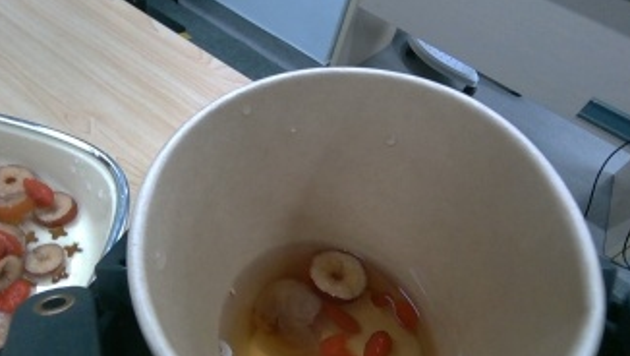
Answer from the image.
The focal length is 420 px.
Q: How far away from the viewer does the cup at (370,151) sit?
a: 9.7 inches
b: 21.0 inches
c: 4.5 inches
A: c: 4.5 inches
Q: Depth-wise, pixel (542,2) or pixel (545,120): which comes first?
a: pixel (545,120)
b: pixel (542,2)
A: b: pixel (542,2)
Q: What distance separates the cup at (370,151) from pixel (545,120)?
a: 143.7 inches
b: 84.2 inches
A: b: 84.2 inches
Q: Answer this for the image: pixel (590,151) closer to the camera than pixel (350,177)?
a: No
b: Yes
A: a: No
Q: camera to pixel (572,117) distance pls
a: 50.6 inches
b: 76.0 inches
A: a: 50.6 inches
